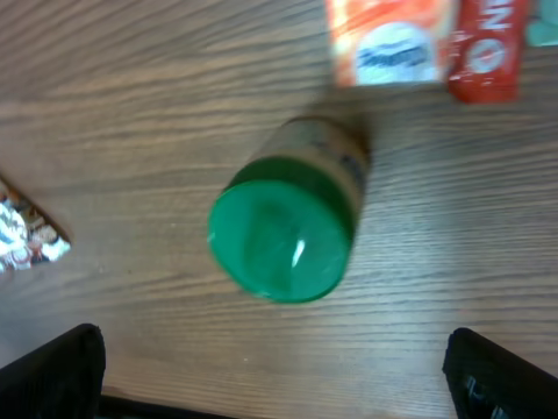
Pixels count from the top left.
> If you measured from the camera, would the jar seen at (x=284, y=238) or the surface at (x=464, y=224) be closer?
the jar seen at (x=284, y=238)
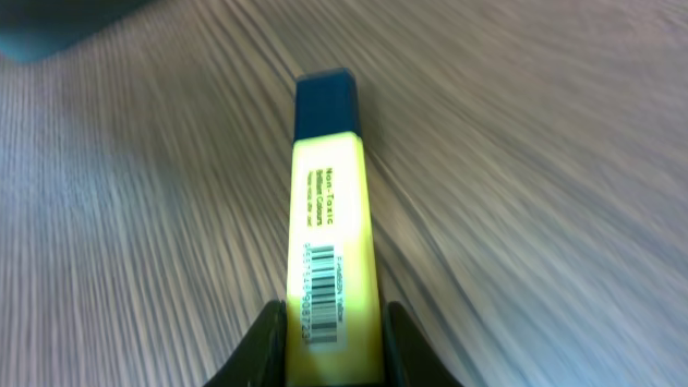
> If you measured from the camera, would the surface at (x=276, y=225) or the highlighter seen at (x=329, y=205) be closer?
the highlighter seen at (x=329, y=205)
